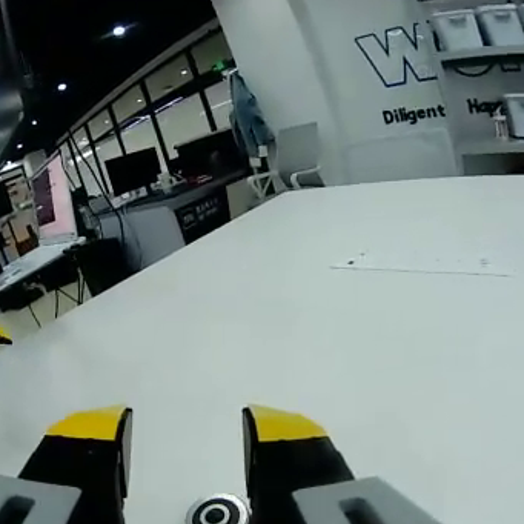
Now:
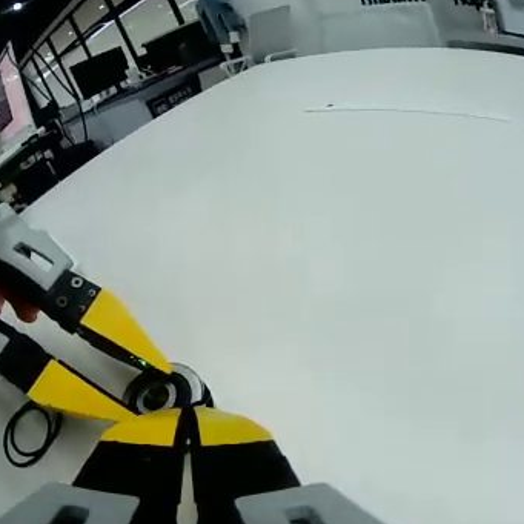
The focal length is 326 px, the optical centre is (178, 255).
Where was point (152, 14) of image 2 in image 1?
[186, 114]
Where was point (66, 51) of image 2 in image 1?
[101, 138]
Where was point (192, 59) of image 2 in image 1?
[222, 170]
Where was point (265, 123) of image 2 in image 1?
[291, 276]
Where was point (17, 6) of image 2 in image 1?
[62, 87]
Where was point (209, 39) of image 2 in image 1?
[239, 151]
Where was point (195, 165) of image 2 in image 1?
[229, 314]
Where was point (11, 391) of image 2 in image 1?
hidden
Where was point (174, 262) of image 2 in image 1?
[212, 411]
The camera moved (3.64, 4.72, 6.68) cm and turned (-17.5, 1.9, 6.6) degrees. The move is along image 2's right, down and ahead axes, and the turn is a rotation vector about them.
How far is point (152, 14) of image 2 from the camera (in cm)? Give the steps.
Same point in image 1: (186, 114)
Lens distortion: too large to triangulate
Estimated depth ≈ 323.3 cm
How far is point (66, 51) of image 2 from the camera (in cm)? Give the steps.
Same point in image 1: (101, 138)
Lens distortion: too large to triangulate
Estimated depth ≈ 438.8 cm
